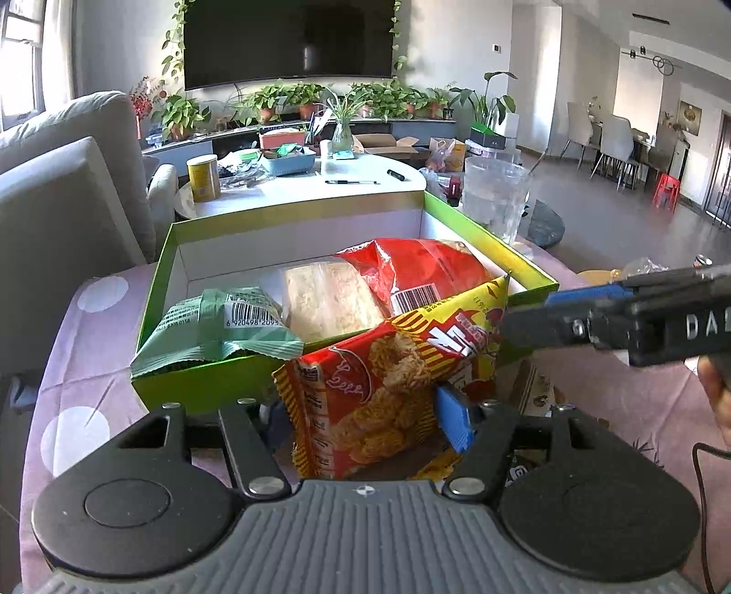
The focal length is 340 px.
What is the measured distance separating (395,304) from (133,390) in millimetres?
205

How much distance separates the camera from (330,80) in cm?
212.9

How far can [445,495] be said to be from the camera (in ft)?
0.19

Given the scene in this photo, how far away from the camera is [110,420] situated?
185 mm

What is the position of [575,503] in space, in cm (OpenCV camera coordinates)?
(4.0, 3.8, 4.9)

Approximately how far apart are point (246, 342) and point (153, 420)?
0.08 metres

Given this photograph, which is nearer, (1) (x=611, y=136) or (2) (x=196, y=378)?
(2) (x=196, y=378)

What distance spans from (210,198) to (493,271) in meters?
0.79

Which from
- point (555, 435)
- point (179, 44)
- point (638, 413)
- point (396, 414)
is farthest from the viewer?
point (179, 44)

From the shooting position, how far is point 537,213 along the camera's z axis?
3.372 ft

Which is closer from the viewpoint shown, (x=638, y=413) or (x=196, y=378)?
(x=196, y=378)

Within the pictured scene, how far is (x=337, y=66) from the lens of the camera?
207.2cm

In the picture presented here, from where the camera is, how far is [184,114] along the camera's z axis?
1.67 meters

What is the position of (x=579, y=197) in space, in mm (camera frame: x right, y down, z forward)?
(1920, -979, 2529)

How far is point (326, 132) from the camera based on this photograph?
1195mm

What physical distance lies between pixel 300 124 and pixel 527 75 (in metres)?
2.76

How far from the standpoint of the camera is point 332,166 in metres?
1.06

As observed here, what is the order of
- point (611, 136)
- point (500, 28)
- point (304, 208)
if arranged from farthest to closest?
point (611, 136) > point (500, 28) > point (304, 208)

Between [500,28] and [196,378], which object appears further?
[500,28]

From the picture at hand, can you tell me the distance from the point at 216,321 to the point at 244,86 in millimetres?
2455

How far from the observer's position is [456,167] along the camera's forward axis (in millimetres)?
2533

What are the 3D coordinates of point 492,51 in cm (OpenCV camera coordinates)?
(121.6, -244.8, 244.2)

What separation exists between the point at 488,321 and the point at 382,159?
112.6cm
